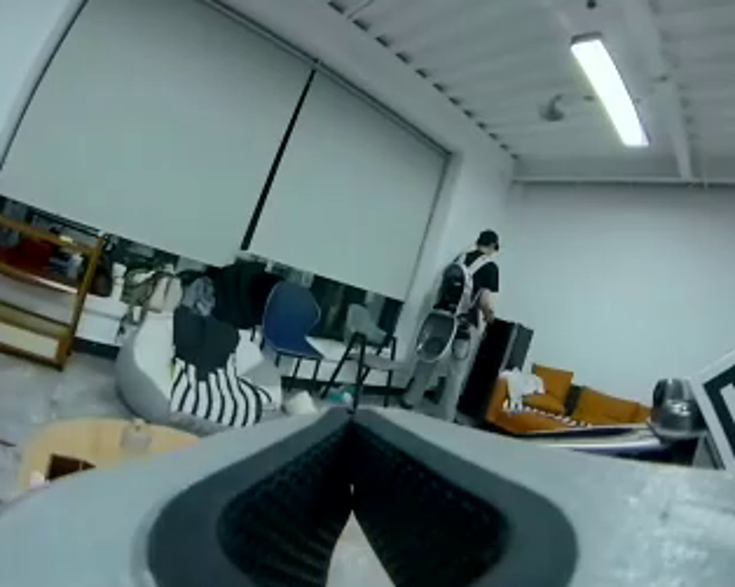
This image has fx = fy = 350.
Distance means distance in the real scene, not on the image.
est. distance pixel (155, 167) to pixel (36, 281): 1.07 metres
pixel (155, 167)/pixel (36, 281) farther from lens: Pixel (155, 167)
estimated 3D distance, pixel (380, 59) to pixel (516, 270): 2.73 metres
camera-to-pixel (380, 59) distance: 2.56 metres
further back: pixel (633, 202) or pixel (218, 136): Pixel (633, 202)
